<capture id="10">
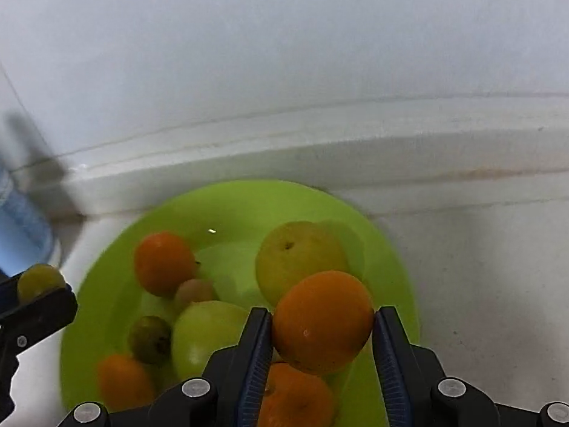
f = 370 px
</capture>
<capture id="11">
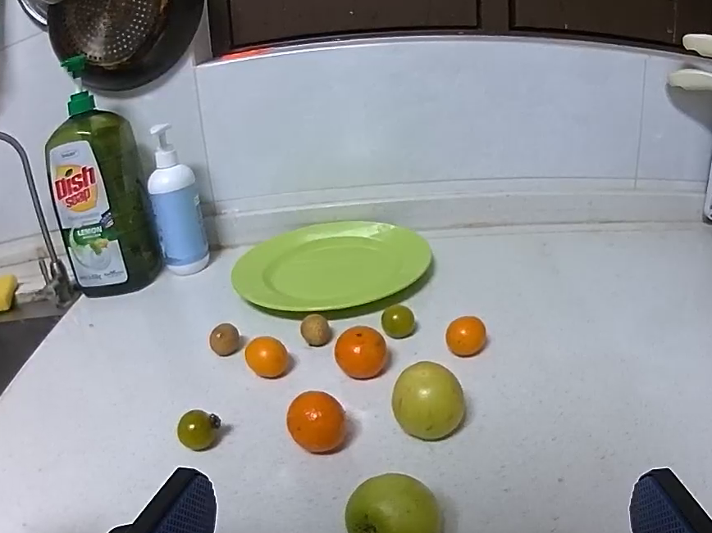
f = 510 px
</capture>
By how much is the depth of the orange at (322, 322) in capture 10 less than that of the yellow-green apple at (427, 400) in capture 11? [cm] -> 21.2 centimeters.
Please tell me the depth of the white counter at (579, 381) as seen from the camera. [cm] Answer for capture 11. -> 38.8 centimeters.
